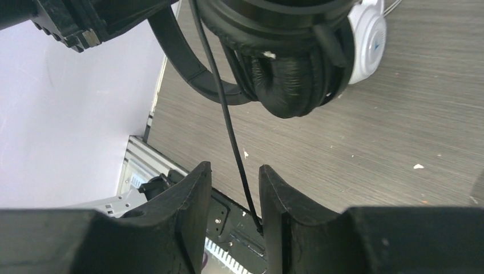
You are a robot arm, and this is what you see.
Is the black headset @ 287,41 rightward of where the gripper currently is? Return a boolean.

true

